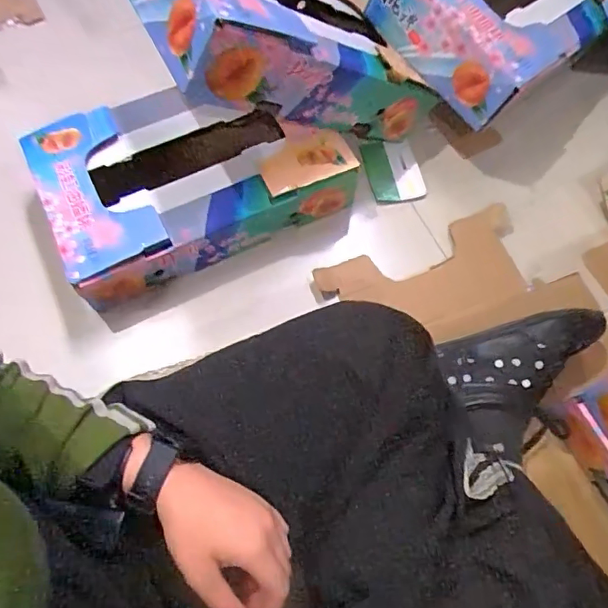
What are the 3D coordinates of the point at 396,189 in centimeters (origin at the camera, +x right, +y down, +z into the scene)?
(14.1, -17.6, 80.1)

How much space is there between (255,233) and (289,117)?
16.3 centimetres

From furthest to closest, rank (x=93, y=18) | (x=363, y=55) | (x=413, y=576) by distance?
(x=93, y=18) > (x=363, y=55) > (x=413, y=576)

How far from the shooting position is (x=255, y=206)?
2.295 feet

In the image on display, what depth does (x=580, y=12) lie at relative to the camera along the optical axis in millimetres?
779

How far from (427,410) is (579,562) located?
21.8 centimetres

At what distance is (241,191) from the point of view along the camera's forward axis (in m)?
0.697

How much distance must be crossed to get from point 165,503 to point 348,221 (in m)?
0.496

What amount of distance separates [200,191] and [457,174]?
0.416m

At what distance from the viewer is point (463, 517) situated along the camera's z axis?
510mm

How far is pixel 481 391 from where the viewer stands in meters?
0.608

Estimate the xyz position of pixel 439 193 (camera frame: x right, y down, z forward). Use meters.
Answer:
(0.217, -0.176, 0.836)

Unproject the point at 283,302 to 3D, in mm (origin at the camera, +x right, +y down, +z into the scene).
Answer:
(-30, -2, 765)

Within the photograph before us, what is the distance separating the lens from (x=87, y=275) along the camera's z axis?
634 millimetres

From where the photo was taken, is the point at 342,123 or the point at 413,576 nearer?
the point at 413,576

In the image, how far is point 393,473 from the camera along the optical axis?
1.690ft

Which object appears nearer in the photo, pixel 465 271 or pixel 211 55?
pixel 211 55

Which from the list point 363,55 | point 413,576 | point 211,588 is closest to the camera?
point 211,588

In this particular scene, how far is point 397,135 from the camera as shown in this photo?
2.648ft

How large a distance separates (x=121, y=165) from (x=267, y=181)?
0.656 ft

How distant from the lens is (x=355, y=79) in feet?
2.201

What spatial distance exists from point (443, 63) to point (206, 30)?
36.6 centimetres

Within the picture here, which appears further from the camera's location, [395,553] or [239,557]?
[395,553]
